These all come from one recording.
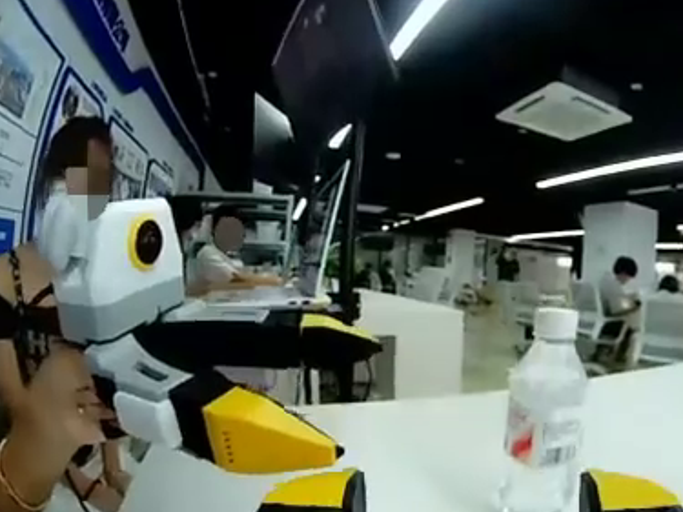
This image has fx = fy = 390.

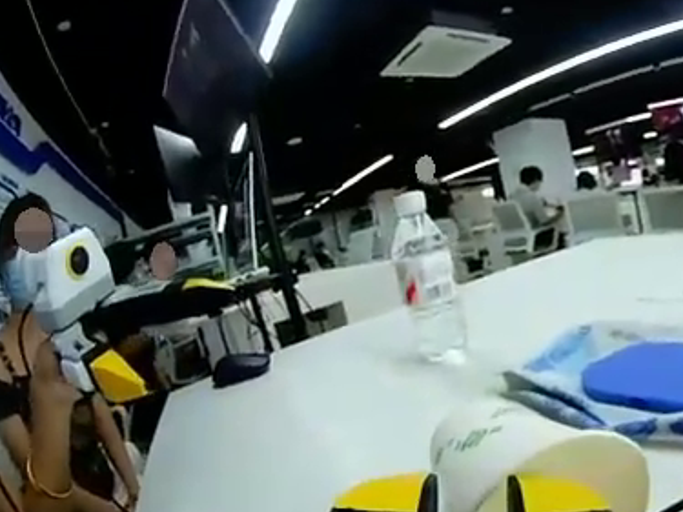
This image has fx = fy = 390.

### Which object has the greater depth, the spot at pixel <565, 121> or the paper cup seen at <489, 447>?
spot at pixel <565, 121>

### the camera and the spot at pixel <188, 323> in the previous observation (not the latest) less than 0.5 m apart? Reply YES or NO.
YES.

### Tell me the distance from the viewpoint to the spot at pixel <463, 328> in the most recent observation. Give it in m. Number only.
0.39

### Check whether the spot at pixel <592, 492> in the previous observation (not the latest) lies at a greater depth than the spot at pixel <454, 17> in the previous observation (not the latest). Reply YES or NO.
NO.

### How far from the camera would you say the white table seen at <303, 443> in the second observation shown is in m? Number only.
0.30

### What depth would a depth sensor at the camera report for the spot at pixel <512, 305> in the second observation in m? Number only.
0.54

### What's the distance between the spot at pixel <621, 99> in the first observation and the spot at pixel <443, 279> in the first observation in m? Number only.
2.26

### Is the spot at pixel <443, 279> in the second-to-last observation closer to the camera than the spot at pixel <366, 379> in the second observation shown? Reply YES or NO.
NO.

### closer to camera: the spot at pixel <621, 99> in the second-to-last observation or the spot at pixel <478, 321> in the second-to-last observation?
spot at pixel <621, 99> in the second-to-last observation

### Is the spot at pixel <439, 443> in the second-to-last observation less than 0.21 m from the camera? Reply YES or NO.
NO.

